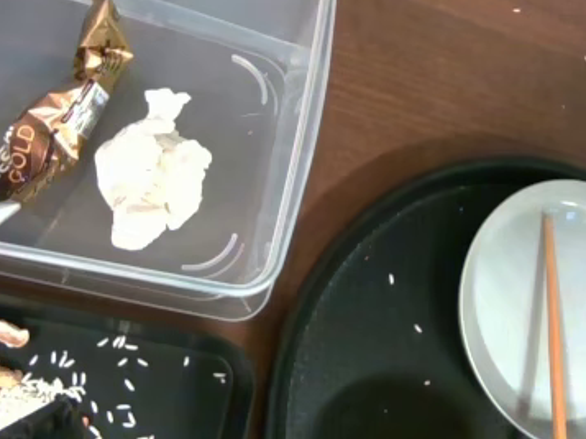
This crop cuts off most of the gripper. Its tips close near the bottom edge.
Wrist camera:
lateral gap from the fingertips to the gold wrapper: left by 168 mm
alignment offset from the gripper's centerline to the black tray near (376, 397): right by 17 mm / down by 169 mm
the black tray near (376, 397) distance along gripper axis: 189 mm
